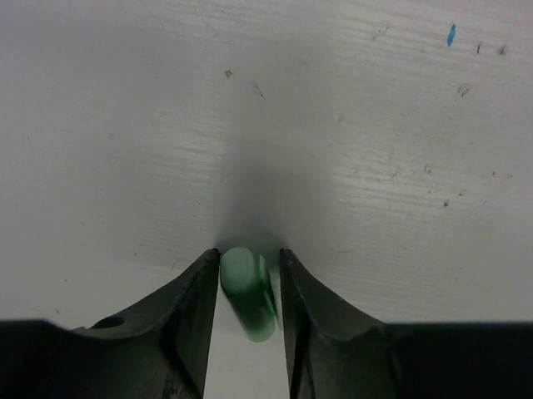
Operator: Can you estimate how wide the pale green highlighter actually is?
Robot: 0.8 inches
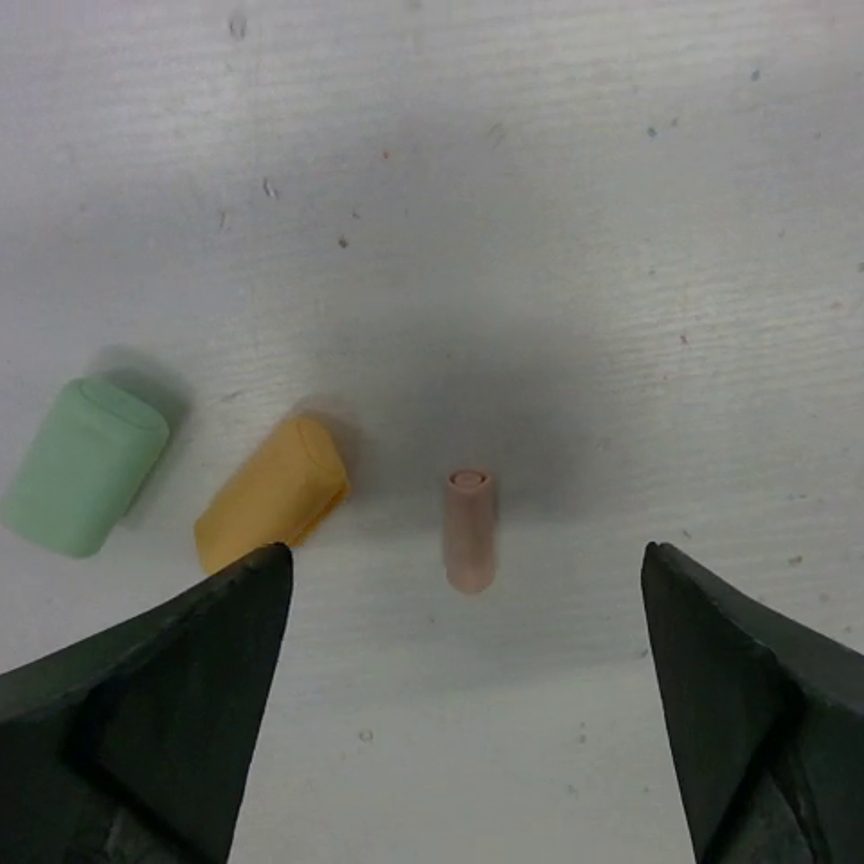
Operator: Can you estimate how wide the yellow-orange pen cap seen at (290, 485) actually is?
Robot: 0.9 inches
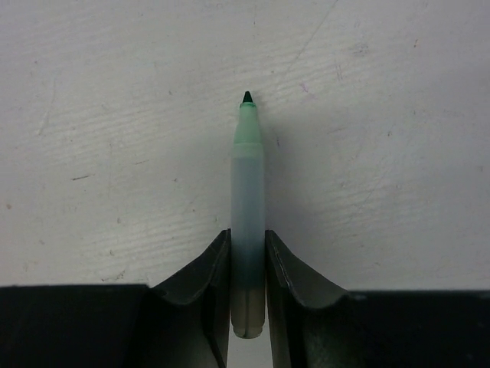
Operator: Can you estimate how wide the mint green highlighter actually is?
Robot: 0.6 inches
